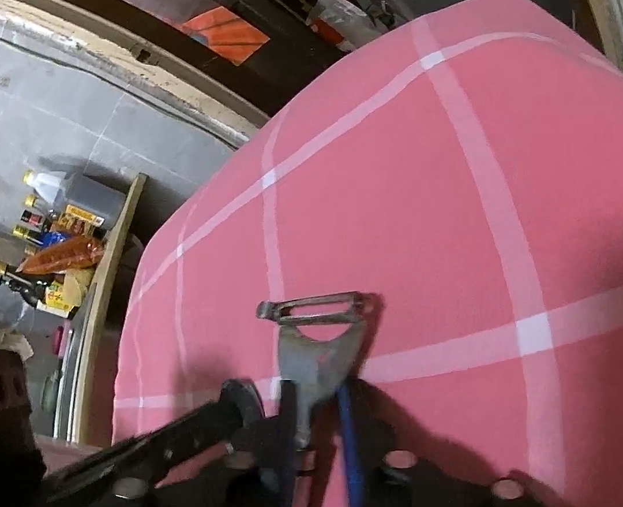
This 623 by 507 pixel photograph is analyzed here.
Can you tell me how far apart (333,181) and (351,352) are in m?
0.070

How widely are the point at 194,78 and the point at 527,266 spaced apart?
0.633 metres

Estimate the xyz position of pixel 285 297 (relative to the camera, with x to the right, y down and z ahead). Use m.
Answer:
(-0.011, 0.018, 0.146)

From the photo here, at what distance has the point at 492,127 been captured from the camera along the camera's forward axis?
0.093m

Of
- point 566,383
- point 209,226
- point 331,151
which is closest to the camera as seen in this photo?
point 566,383

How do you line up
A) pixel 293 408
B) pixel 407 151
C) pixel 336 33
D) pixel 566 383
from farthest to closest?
pixel 336 33
pixel 407 151
pixel 293 408
pixel 566 383

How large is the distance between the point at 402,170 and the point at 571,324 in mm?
74

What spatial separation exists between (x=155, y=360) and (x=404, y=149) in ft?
0.758

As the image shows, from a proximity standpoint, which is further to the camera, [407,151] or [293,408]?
[407,151]

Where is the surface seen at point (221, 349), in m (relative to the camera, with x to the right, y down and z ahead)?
(-0.047, 0.049, 0.175)

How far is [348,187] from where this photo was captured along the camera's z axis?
0.443 ft

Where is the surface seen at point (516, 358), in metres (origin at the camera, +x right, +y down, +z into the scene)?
(0.050, 0.024, 0.073)

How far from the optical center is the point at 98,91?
511 millimetres

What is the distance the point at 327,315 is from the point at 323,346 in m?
0.011

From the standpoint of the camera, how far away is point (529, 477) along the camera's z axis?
0.058 meters

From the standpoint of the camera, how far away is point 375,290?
113 mm

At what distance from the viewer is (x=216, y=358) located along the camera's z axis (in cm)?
17.6

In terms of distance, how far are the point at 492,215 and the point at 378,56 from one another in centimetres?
10.6

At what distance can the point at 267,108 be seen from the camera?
26.47 inches

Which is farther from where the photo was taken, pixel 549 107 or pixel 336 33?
pixel 336 33

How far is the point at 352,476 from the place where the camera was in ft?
0.219

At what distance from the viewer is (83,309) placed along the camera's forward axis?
69.0 centimetres

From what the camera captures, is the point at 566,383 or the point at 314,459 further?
the point at 314,459
